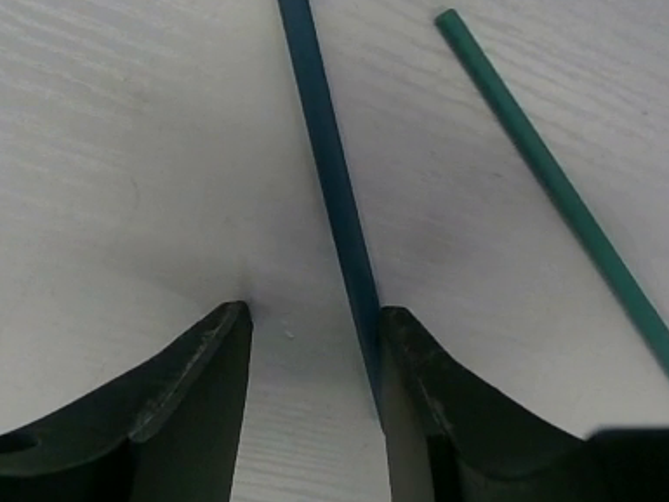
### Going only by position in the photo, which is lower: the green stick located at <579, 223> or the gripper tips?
The gripper tips

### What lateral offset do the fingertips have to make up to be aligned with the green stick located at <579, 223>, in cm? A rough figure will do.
Right: 6 centimeters

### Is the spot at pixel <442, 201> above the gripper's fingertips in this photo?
Yes

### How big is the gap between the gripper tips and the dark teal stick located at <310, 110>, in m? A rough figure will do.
0.05 meters

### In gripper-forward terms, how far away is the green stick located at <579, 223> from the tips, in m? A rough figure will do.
0.02 meters

